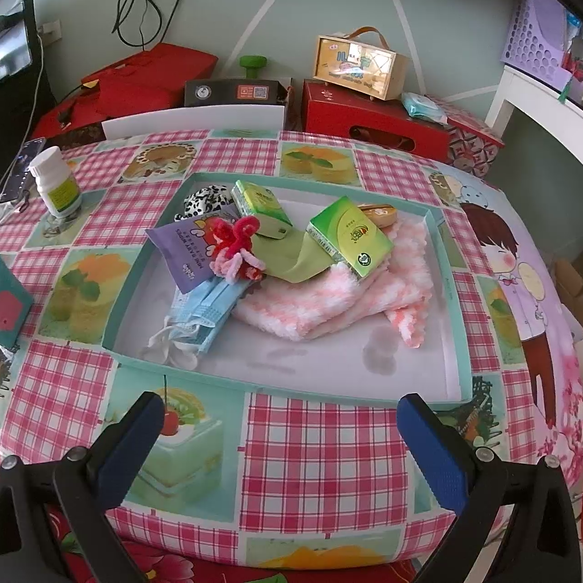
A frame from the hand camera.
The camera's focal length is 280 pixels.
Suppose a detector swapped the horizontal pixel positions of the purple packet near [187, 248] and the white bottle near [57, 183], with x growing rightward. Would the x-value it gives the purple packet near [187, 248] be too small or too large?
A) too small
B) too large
A
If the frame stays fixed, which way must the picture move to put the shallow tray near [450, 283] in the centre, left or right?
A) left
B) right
A
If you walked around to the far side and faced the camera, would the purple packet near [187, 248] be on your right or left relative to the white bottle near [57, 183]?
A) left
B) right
A
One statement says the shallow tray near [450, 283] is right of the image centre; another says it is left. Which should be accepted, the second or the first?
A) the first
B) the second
A
